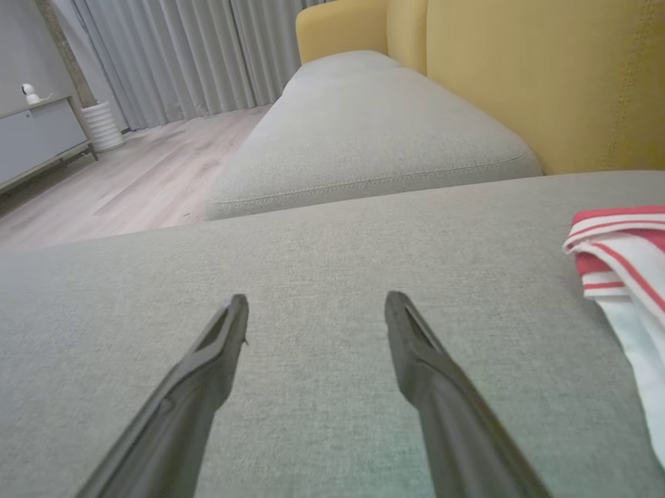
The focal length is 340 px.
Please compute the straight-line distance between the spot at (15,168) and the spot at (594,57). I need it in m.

2.658 meters

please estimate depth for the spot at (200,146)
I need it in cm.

237.4 centimeters

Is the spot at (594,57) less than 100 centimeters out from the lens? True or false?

true

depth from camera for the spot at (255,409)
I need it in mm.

164 millimeters

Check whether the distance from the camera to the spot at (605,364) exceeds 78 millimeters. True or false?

true

